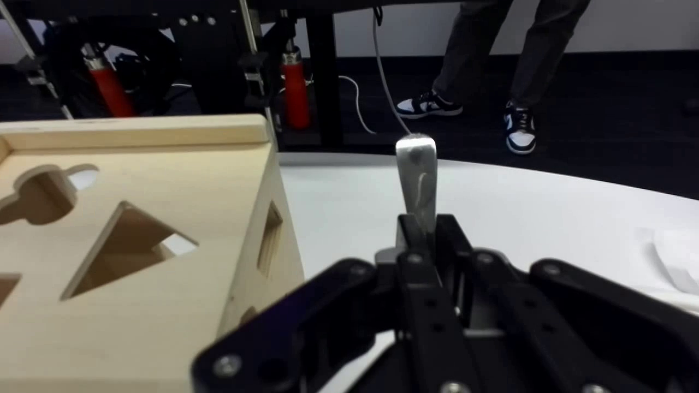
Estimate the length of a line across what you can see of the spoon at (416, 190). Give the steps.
Physical span ≈ 1.5 cm
Edges: (403, 191), (436, 189)
Apparent span = √((436 - 403)² + (191 - 189)²) = 33 px
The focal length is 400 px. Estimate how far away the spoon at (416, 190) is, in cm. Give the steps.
Distance = focal length · physical span / apparent span = 400 · 1.5 / 33 = 18.2 cm
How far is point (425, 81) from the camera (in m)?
1.993
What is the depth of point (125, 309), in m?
0.136
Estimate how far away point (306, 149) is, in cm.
157.4
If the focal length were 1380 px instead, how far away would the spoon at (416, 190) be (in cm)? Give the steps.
Distance = focal length · physical span / apparent span = 1380 · 1.5 / 33 = 62.7 cm
